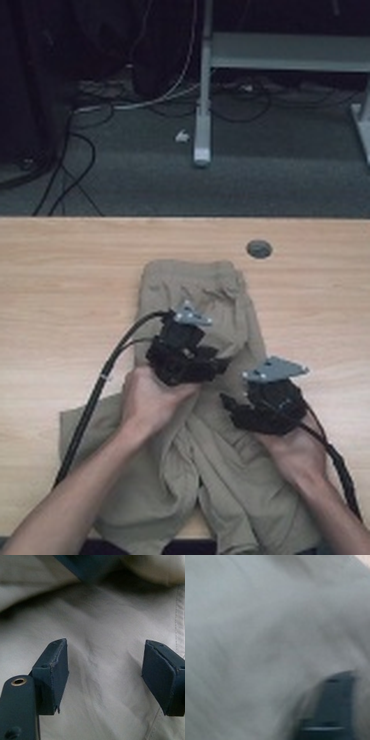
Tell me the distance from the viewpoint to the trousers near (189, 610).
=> approx. 18.9 centimeters
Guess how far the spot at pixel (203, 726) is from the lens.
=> approx. 14.6 centimeters
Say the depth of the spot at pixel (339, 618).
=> approx. 16.2 centimeters
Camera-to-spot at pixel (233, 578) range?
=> approx. 19.6 centimeters
